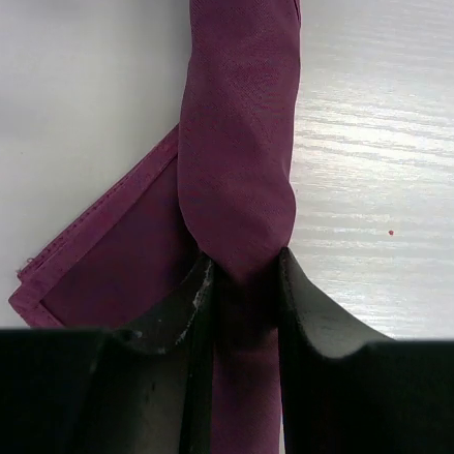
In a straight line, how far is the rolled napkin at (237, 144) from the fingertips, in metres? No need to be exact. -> 0.04 m.
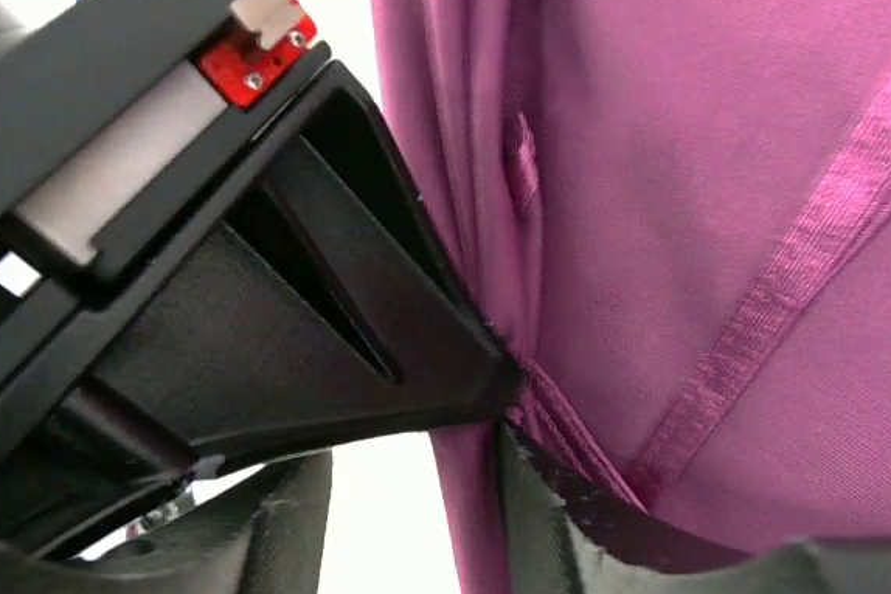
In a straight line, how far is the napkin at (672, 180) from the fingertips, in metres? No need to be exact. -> 0.08 m.
